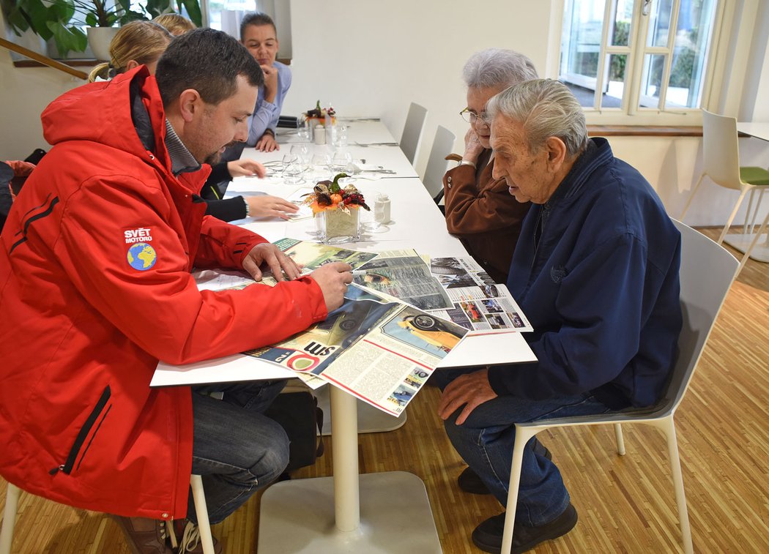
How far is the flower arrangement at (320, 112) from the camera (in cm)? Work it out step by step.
Opposite edges: (304, 113), (335, 113)
Actual size ≈ 17.2 cm
Size in pixels = 335 - 304 = 31 px
Focal length ≈ 640 px
Depth = focal length × actual size / size in pixels = 640 × 17.2 / 31 = 355.1 cm
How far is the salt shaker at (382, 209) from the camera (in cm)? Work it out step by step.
Opposite edges: (382, 194), (382, 224)
Actual size ≈ 10.0 cm
Size in pixels = 224 - 194 = 30 px
Depth = focal length × actual size / size in pixels = 640 × 10.0 / 30 = 213.3 cm
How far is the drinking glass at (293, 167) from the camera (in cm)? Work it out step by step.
Opposite edges: (293, 155), (293, 184)
Actual size ≈ 13.1 cm
Size in pixels = 184 - 155 = 29 px
Depth = focal length × actual size / size in pixels = 640 × 13.1 / 29 = 289.1 cm
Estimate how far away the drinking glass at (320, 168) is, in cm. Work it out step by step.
Opposite edges: (320, 154), (320, 180)
Actual size ≈ 12.3 cm
Size in pixels = 180 - 154 = 26 px
Depth = focal length × actual size / size in pixels = 640 × 12.3 / 26 = 302.8 cm
